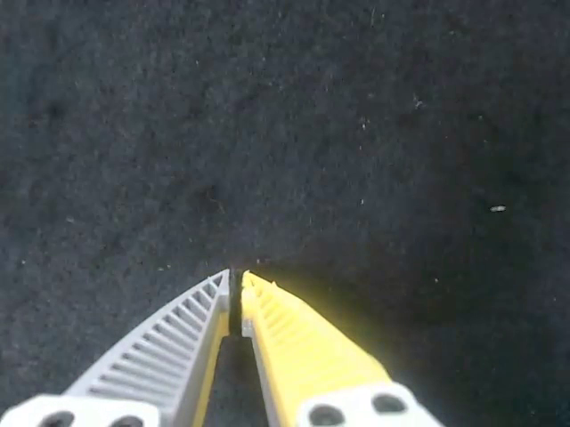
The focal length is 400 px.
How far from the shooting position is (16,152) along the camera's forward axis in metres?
0.141

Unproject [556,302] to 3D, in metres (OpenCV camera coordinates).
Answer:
(0.092, 0.031, 0.133)

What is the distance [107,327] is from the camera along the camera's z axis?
13.6 centimetres

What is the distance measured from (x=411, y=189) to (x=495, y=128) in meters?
0.035

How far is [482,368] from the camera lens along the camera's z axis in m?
0.132

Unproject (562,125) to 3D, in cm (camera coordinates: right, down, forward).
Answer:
(9.7, -2.8, 13.7)

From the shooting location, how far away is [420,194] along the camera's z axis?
137mm

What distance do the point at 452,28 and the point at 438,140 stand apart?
0.132ft

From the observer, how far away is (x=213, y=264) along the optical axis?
0.137 metres

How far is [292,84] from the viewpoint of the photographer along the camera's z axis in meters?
0.141

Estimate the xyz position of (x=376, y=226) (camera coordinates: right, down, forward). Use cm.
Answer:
(3.4, 0.6, 13.6)

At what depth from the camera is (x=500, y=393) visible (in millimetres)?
131

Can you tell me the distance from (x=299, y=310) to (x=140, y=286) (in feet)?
0.195

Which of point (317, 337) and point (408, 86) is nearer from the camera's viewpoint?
point (317, 337)

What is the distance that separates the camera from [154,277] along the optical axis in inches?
5.38

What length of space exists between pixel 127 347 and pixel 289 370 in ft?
0.122

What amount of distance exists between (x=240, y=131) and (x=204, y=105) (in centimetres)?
1.5

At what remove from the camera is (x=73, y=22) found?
145 mm

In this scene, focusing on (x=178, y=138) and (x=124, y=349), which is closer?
(x=124, y=349)

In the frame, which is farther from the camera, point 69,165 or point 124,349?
point 69,165

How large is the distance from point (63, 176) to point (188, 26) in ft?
0.223
